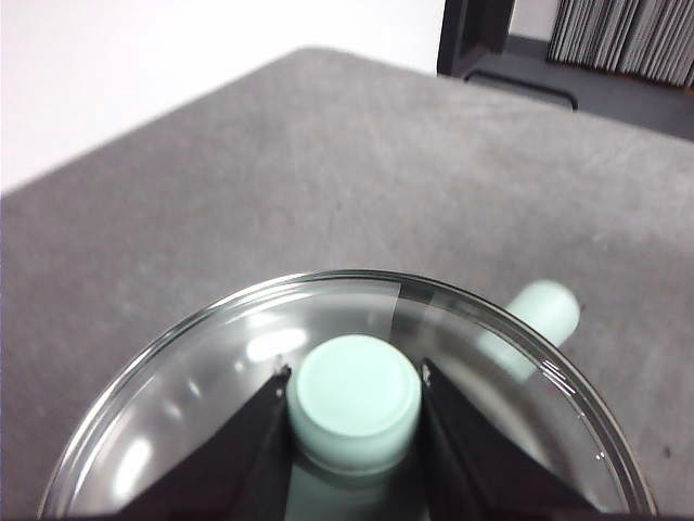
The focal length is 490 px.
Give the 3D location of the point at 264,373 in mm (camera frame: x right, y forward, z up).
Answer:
(-32, 176, -40)

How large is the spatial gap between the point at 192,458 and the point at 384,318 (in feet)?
0.372

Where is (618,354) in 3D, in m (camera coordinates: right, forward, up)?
(0.200, 0.376, -0.071)

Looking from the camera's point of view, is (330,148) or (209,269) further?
(330,148)

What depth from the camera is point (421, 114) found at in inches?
26.42

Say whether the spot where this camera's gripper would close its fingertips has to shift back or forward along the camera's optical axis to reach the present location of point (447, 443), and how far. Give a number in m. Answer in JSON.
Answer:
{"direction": "back", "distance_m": 0.035}

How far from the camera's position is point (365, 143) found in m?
0.606

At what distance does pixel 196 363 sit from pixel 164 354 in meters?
0.011

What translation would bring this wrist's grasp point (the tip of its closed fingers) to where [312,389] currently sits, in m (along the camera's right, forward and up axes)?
(-0.010, -0.020, 0.003)

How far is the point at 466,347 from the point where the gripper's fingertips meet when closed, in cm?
7.1

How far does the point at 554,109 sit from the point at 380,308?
619mm

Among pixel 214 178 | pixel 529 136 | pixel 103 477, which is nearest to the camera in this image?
pixel 103 477

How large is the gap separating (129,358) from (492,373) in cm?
27.7

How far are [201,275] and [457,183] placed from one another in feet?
0.955

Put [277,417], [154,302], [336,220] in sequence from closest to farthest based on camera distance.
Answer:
[277,417] < [154,302] < [336,220]

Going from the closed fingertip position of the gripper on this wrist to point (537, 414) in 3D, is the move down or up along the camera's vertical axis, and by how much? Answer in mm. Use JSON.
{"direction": "down", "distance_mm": 22}

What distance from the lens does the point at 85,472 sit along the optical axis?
0.138 m

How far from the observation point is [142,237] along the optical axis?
45.5 cm

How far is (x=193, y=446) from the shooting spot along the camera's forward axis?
0.159m

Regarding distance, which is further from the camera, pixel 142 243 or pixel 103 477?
pixel 142 243

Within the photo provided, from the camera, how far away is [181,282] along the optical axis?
1.353ft

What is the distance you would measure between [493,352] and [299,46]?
76.4 cm

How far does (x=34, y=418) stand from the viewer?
31.6 centimetres

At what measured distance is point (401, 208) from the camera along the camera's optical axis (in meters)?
0.507

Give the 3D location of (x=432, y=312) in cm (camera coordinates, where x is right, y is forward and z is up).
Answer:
(2.9, 18.8, -1.9)

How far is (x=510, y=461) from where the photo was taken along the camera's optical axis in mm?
78
